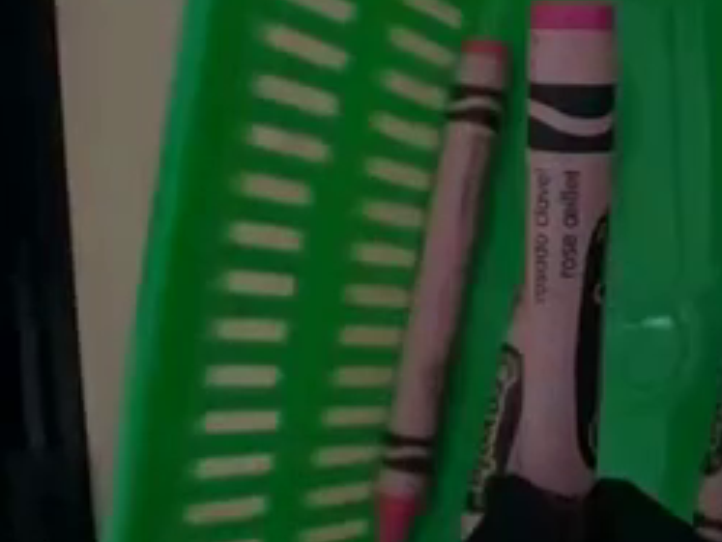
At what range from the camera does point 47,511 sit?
0.217m

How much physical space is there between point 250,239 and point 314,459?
0.129ft

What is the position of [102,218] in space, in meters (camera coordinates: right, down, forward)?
(-0.056, -0.011, 0.221)

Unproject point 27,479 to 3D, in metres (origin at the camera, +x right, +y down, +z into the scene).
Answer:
(-0.074, 0.047, 0.221)

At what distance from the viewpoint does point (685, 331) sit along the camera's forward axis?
0.141 meters

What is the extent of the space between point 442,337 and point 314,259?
0.087 feet

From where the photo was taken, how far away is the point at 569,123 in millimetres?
92

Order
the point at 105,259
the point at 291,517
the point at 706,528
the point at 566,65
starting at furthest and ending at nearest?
the point at 105,259
the point at 291,517
the point at 706,528
the point at 566,65

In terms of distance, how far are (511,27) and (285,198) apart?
0.050m

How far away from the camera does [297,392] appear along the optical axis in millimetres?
153

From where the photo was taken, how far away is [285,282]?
0.148 m

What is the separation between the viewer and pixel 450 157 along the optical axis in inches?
6.28

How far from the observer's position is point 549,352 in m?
0.095

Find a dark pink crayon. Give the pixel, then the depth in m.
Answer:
(561, 256), 0.094 m

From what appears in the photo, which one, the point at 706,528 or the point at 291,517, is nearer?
the point at 706,528

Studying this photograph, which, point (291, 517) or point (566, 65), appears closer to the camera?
point (566, 65)

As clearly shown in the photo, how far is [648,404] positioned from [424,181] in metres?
0.053

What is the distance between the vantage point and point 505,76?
0.522ft
